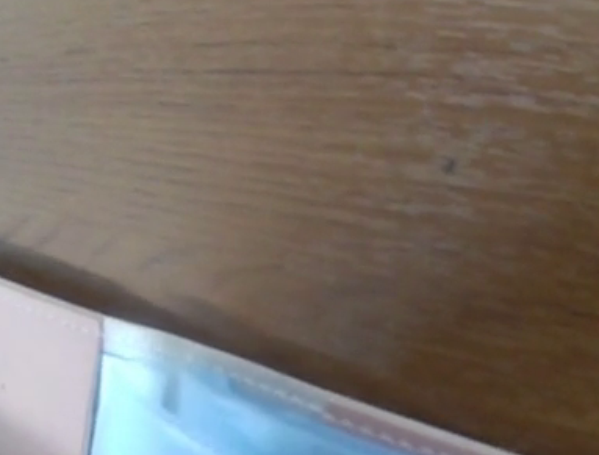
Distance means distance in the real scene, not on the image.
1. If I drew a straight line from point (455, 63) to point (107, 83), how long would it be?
~0.064m
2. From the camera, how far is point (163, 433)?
~0.102m
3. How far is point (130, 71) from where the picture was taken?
~0.112m
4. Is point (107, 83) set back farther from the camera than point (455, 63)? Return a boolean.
true
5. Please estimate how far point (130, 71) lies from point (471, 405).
~0.079m
